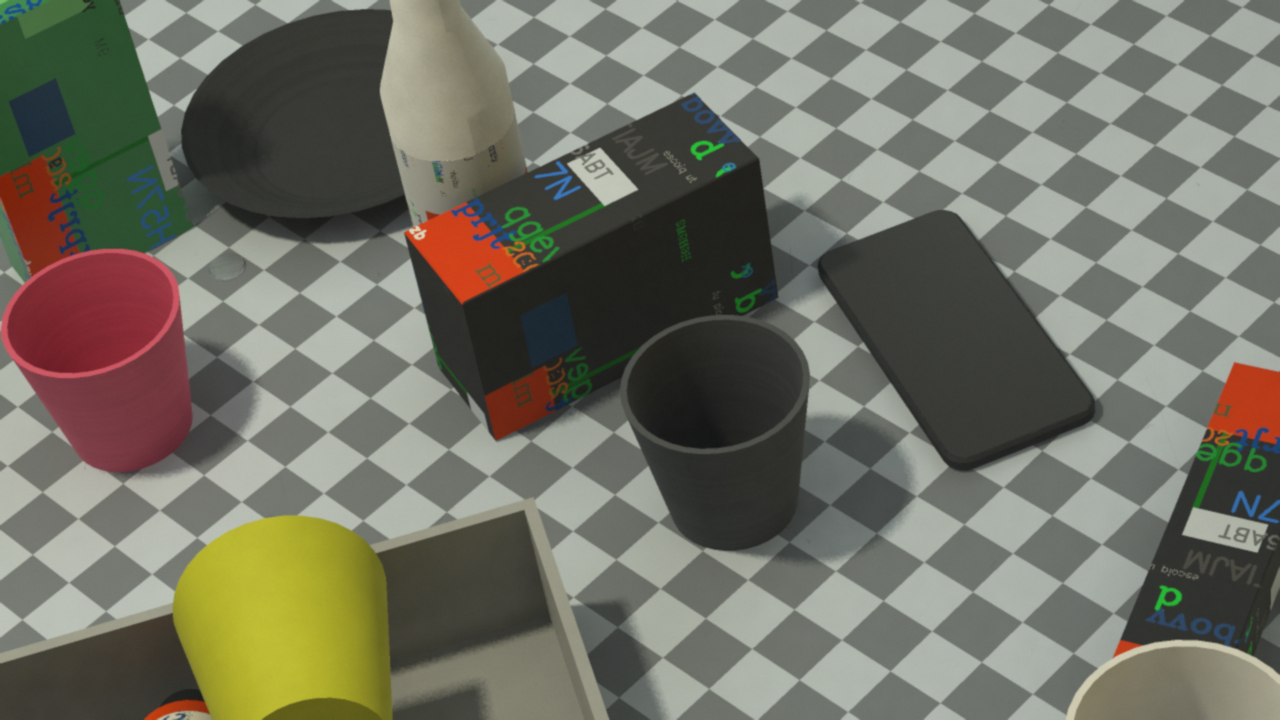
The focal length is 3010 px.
What distance separates the phone near (x=955, y=340) from the camera?
1. 1.43 m
2. 0.73 m
3. 0.37 m
4. 0.19 m
Answer: 1
From this vantage point, how far off is the cup near (x=720, y=407)?
1. 1.39 m
2. 1.98 m
3. 0.97 m
Answer: 1
distance camera the plate near (x=298, y=120)
1. 3.49 m
2. 16.35 m
3. 7.55 m
4. 1.61 m
Answer: 4
